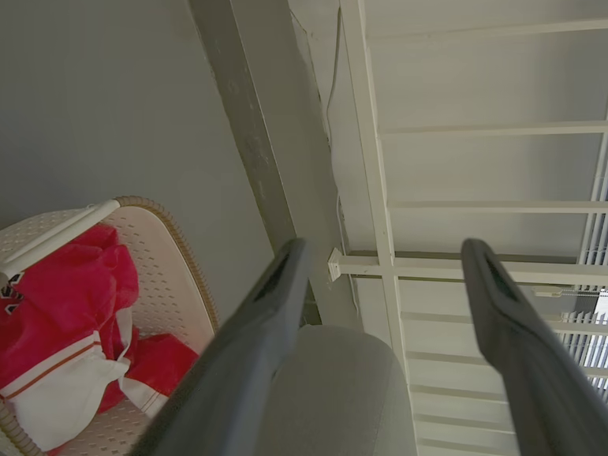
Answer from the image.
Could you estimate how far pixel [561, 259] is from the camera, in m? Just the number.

1.046

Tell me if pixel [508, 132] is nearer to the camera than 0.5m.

No.

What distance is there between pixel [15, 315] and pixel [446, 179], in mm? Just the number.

1001

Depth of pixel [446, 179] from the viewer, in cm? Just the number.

108.4

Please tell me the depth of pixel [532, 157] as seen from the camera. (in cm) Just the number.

95.8

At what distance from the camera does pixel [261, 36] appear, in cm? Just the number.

73.5

